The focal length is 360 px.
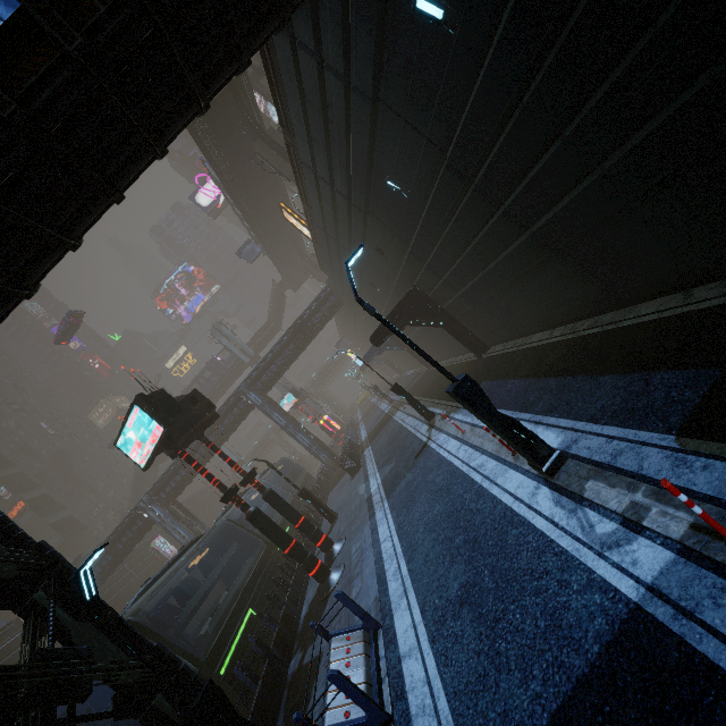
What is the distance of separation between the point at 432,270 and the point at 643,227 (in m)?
8.69

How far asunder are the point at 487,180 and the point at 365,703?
35.3 ft

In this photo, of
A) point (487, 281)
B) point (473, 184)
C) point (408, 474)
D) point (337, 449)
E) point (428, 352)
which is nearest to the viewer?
point (473, 184)

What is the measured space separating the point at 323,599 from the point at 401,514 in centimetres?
406

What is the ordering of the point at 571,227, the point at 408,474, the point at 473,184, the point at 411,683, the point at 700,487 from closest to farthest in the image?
the point at 700,487, the point at 411,683, the point at 571,227, the point at 473,184, the point at 408,474

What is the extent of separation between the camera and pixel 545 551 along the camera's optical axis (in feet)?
18.7

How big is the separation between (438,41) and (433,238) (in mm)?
6347

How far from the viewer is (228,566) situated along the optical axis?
728 inches

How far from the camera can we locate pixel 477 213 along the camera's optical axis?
10109mm

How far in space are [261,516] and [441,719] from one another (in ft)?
30.5

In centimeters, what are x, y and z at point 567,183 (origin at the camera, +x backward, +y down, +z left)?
(-729, -361, -411)

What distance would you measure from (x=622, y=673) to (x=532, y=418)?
599cm

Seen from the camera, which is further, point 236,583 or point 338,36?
point 236,583

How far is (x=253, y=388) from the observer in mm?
34219

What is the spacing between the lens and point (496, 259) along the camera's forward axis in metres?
11.5

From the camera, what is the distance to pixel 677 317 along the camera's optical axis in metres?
7.11

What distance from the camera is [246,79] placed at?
85.4 ft

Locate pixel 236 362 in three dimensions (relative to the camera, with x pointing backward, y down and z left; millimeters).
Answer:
(-58781, -92, 20482)

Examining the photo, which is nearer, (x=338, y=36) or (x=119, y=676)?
(x=119, y=676)

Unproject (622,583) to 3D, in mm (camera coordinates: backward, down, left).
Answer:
(-4352, 2645, -3107)

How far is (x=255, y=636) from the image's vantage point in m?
12.2

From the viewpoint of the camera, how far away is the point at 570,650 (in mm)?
4309

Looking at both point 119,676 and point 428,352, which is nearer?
point 119,676
